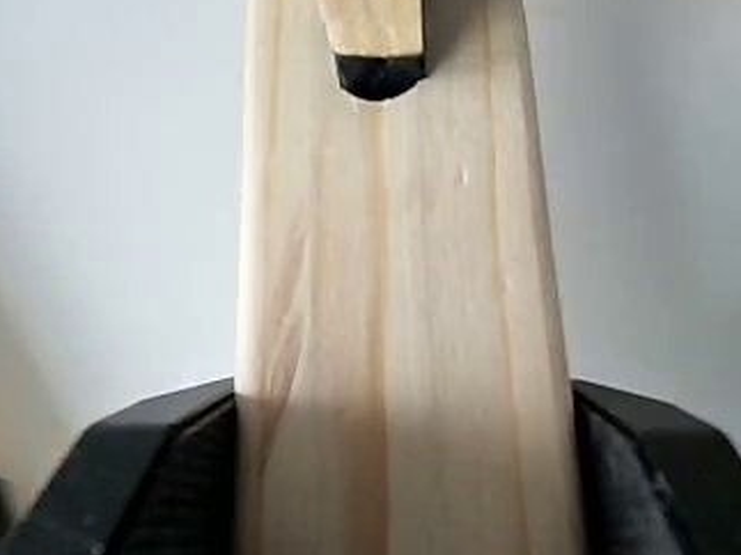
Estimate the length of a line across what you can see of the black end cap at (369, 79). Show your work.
Physical span ≈ 1.1 cm
Opposite edges: (340, 79), (420, 79)
Span in pixels = 420 − 340 = 80 px
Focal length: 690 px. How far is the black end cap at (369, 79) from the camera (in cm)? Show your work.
Depth = focal length × physical span / span in pixels = 690 × 1.1 / 80 = 9.5 cm
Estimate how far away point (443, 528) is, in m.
0.076
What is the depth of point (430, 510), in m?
0.077
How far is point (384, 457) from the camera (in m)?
0.079
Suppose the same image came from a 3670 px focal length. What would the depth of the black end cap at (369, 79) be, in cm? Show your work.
Depth = focal length × physical span / span in pixels = 3670 × 1.1 / 80 = 50.5 cm
